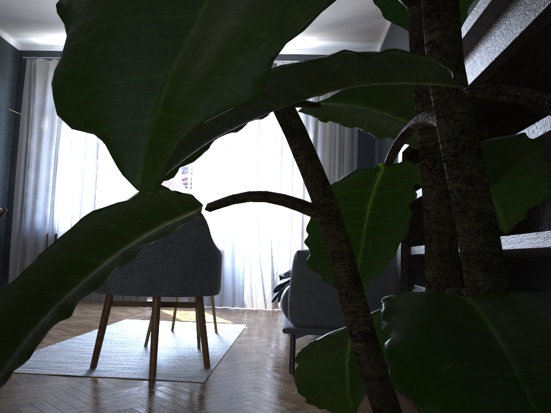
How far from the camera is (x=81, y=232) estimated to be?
264 mm

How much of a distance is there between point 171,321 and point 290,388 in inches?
88.0

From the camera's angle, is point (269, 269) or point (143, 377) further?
point (269, 269)

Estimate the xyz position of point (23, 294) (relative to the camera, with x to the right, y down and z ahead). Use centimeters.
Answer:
(-13, 5, 26)

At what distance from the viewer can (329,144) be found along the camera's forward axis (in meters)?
5.75

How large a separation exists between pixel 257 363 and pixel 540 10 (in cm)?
213

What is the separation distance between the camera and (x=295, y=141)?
327 mm

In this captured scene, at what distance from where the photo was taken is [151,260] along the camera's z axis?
2.27 metres

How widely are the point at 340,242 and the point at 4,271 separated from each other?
6523 millimetres

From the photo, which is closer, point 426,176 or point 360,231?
point 426,176

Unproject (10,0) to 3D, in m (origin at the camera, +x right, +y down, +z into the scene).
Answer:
(-2.63, -2.04, 5.11)

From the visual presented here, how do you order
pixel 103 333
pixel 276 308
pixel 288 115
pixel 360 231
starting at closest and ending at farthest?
pixel 288 115 < pixel 360 231 < pixel 103 333 < pixel 276 308

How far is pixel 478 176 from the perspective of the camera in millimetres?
237

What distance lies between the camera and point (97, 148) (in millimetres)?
5870

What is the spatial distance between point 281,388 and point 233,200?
200 centimetres

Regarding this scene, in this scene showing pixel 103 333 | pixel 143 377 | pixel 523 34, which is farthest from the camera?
pixel 103 333

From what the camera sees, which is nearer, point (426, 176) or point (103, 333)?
point (426, 176)

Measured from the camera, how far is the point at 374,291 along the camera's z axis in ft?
7.86

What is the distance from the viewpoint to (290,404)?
1.93m

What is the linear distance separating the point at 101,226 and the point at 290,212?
546cm

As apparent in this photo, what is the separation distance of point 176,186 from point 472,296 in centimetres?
612

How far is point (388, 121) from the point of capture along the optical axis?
51 centimetres

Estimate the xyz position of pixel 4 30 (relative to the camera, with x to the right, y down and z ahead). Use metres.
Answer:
(-3.06, -1.98, 5.81)
